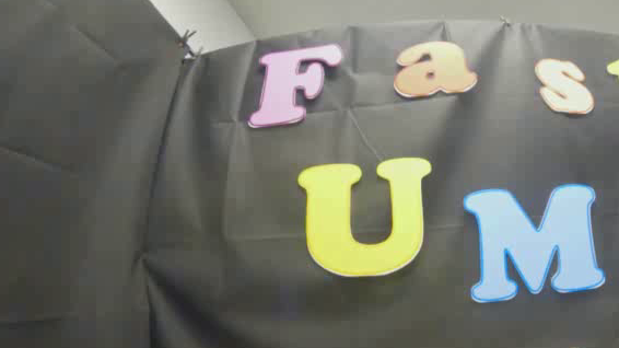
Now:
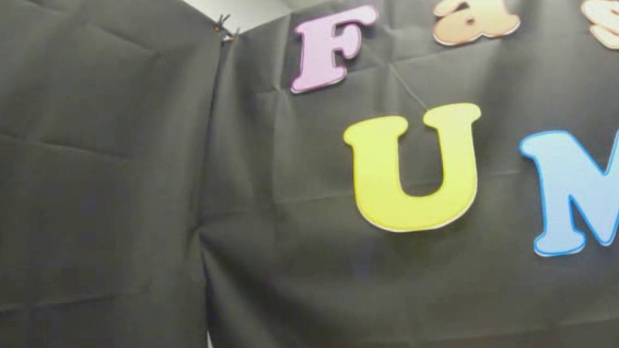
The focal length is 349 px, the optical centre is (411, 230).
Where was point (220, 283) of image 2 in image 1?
[165, 314]
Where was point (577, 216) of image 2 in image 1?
[511, 267]
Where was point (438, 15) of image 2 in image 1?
[400, 65]
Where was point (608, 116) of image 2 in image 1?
[545, 176]
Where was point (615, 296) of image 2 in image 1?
[543, 336]
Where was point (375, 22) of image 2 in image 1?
[339, 63]
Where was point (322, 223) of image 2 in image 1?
[271, 263]
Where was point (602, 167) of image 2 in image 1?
[535, 224]
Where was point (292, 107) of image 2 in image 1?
[248, 142]
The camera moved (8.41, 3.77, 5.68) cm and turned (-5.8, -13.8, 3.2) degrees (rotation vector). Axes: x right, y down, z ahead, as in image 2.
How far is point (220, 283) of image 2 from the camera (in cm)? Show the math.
Match in image 1: (165, 314)
Lens distortion: too large to triangulate
Depth by eye ~ 93.4 cm
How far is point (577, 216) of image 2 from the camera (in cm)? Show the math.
Match in image 1: (511, 267)
Lens distortion: too large to triangulate
Depth by eye ~ 75.2 cm
